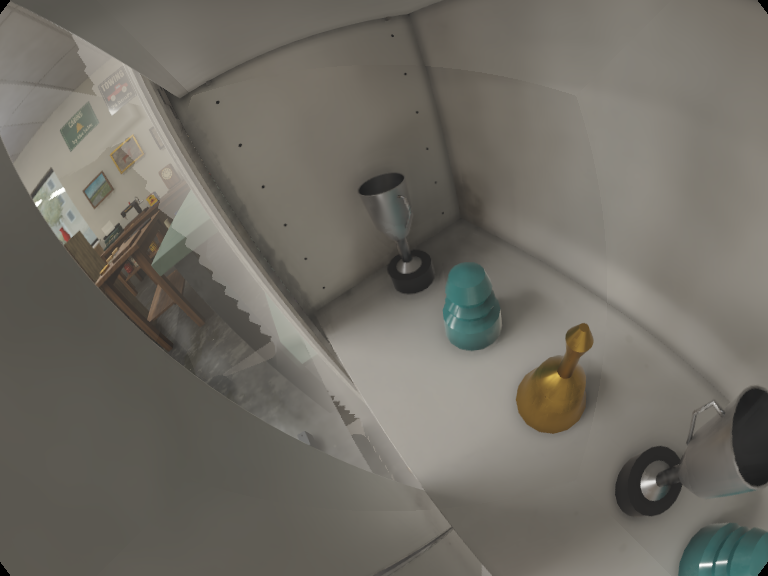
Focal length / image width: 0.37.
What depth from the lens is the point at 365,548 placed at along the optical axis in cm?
8.1

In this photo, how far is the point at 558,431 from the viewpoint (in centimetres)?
22.8

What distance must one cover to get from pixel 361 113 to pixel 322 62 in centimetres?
9.2

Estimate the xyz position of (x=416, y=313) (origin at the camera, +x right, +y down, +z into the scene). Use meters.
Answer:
(0.046, 0.036, 0.403)

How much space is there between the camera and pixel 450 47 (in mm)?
274

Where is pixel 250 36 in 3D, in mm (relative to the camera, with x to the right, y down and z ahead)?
(-112, -210, 152)

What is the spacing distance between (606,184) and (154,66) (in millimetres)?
404

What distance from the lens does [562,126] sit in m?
0.23

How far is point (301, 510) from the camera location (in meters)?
0.07

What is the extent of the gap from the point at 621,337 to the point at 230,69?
1.879 feet

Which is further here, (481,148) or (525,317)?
(481,148)

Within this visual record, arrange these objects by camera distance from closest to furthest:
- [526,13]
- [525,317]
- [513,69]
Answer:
1. [526,13]
2. [513,69]
3. [525,317]

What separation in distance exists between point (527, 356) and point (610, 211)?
7.70 inches

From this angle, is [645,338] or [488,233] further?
[488,233]

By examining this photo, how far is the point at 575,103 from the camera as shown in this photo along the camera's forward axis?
0.20 m

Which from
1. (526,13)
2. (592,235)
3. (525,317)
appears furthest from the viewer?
(525,317)

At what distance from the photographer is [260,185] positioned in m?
0.33

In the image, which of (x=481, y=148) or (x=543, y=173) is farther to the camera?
(x=481, y=148)

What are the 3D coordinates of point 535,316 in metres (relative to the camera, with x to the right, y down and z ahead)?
(0.198, 0.037, 0.334)

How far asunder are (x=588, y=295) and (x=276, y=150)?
45.8 centimetres

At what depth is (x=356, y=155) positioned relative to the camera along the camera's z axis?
14.58 inches

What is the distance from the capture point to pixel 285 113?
29.3cm

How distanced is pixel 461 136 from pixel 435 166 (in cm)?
7.3
